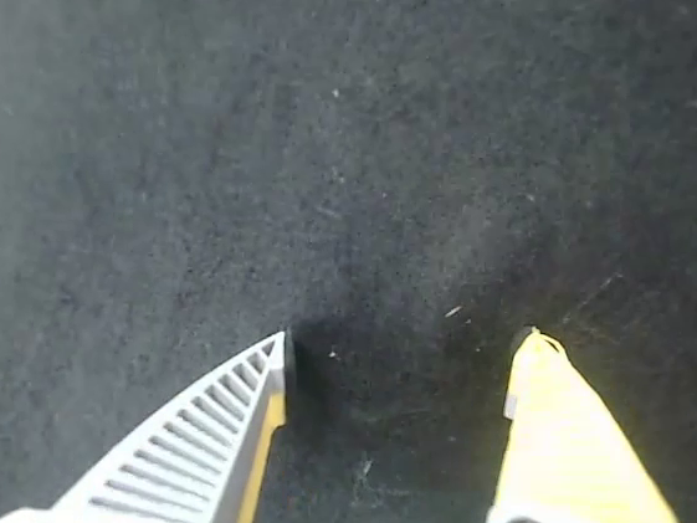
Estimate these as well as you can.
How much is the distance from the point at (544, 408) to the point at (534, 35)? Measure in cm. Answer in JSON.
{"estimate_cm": 7.7}

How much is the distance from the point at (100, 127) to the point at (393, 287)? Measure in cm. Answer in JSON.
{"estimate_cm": 9.4}

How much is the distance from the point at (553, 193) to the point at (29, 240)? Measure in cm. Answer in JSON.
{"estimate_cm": 14.7}

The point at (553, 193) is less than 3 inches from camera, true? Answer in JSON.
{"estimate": false}

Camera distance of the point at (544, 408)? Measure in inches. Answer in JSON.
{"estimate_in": 4.0}

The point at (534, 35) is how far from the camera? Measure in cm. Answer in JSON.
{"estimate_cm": 12.3}

